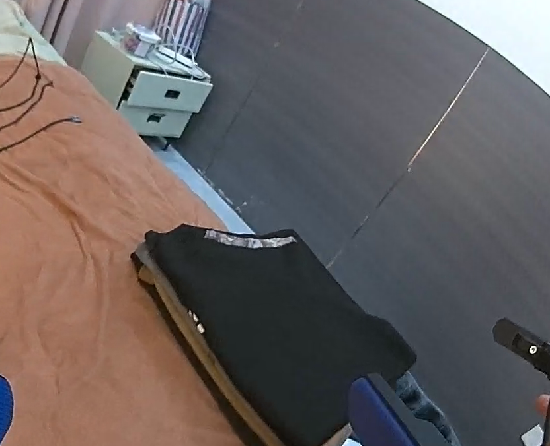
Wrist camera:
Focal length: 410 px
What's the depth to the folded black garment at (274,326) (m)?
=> 0.49
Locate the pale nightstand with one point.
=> (161,95)
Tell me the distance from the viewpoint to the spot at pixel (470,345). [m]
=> 1.26
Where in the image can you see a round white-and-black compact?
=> Not in frame
